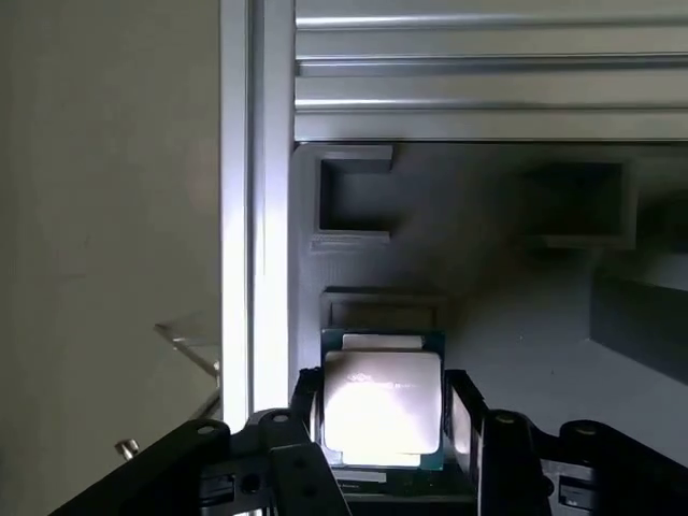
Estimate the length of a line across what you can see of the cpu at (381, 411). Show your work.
Actual size ≈ 4.5 cm
Opposite edges: (380, 465), (383, 332)
Size in the image = √((383 − 380)² + (465 − 332)²) = 133 px
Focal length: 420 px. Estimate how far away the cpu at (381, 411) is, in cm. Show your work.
Depth = focal length × actual size / size in the image = 420 × 4.5 / 133 = 14.2 cm
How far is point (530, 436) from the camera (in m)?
0.094
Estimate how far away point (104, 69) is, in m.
1.058
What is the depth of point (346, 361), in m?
0.142
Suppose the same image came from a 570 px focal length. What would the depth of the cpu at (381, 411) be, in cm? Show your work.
Depth = focal length × actual size / size in the image = 570 × 4.5 / 133 = 19.3 cm
